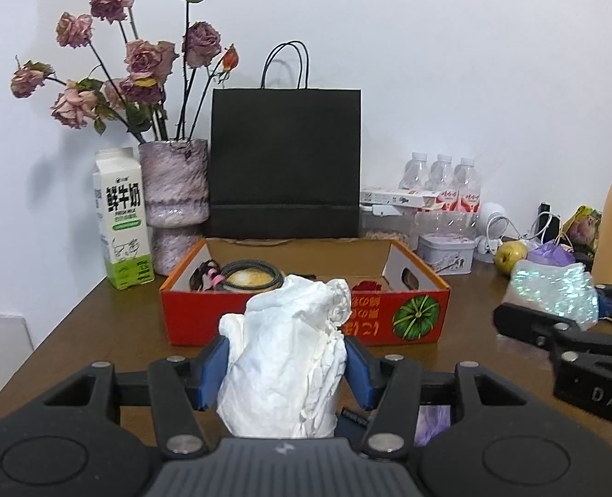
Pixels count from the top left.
Depth reading at the surface at (47, 70)?
Answer:
around 40.4 cm
how far away is the surface at (300, 195) from the camera in this shot
Answer:
around 57.3 cm
The surface at (128, 6) vs the surface at (291, 263): is the first one farther from the camera? Reply YES or NO.
Answer:
NO
What distance is the surface at (291, 68) from the camera at?
Answer:
around 61.5 cm
distance from the surface at (300, 195) to the surface at (430, 328)?
Answer:
around 30.8 cm
